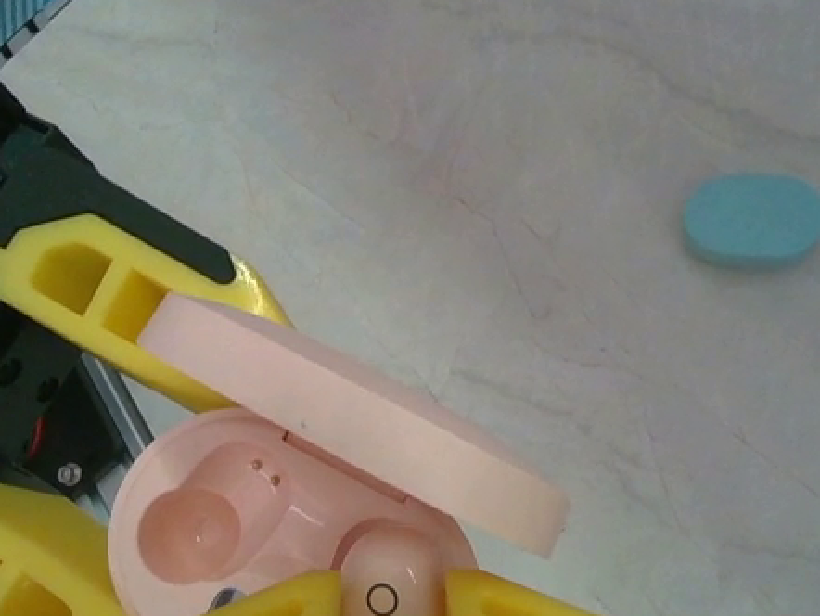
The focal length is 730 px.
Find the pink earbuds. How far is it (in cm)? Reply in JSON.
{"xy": [390, 602], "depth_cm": 9.1}
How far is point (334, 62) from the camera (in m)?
0.459
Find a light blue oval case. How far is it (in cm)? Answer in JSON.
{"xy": [754, 221], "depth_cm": 33.2}
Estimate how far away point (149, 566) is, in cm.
10.8
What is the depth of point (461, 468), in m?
0.077
